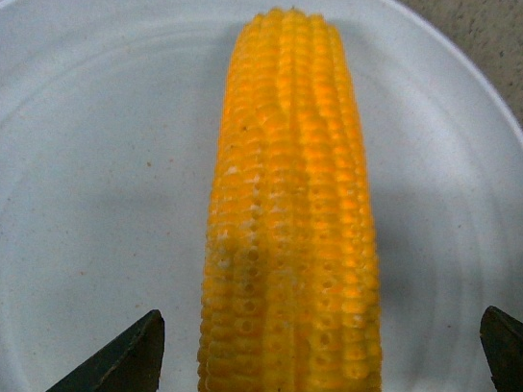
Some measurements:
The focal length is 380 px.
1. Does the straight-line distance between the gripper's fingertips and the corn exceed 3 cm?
No.
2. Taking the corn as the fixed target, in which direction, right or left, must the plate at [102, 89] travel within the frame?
Right.
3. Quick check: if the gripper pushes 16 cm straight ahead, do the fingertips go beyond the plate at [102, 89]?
Yes.
